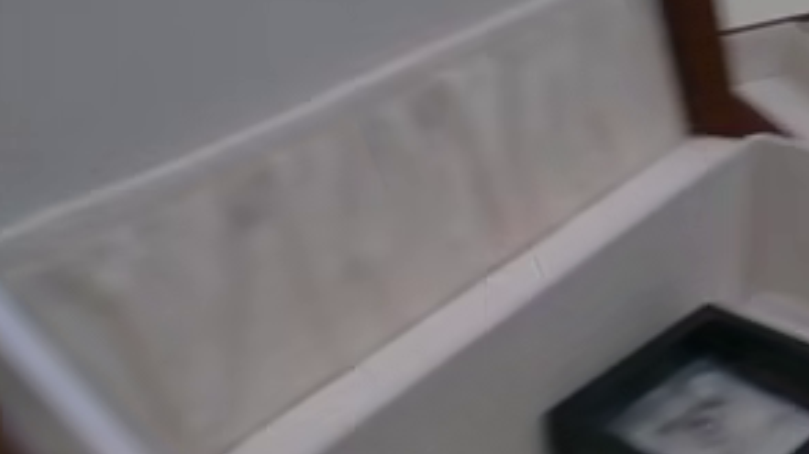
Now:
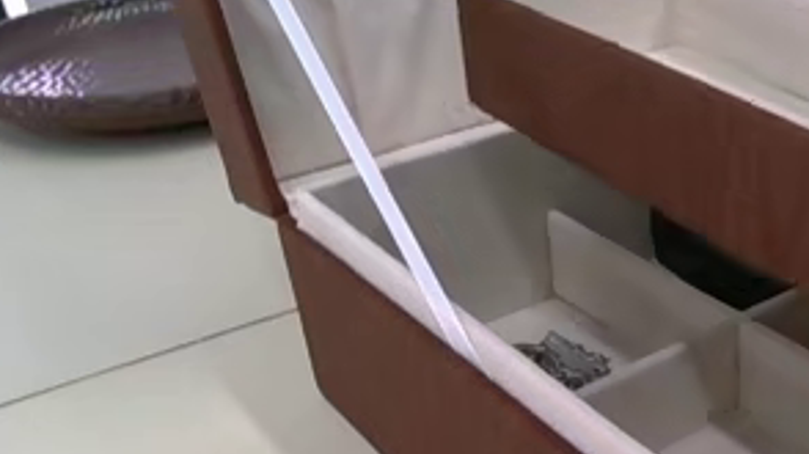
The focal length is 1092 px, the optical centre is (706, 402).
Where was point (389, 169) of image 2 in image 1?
out of view
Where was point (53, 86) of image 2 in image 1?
out of view
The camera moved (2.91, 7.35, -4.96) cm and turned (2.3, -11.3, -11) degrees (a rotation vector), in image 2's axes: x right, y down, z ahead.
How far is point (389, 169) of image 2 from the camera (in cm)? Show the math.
Same point in image 1: out of view, so can't triangulate
Estimated depth ≈ 27.1 cm
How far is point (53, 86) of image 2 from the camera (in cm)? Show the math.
Same point in image 1: out of view, so can't triangulate
Estimated depth ≈ 46.6 cm
